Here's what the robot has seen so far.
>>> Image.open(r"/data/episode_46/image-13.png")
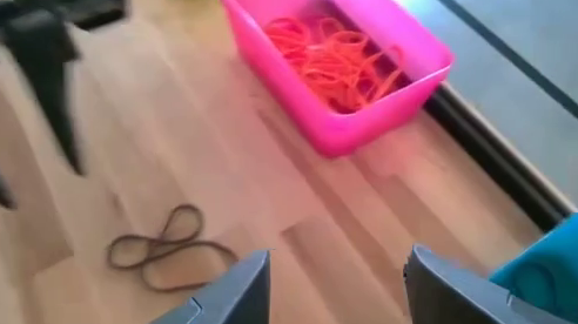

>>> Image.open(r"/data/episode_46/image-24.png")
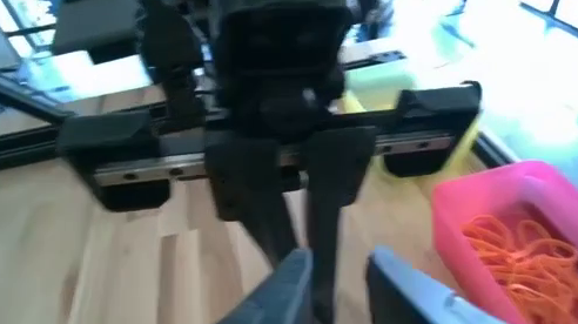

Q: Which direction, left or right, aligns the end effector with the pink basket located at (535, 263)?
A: right
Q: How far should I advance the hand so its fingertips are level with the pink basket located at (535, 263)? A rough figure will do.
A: 8 in
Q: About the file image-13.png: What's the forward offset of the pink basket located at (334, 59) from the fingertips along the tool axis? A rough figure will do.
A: 11 in
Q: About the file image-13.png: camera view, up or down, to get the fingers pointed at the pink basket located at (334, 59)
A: up
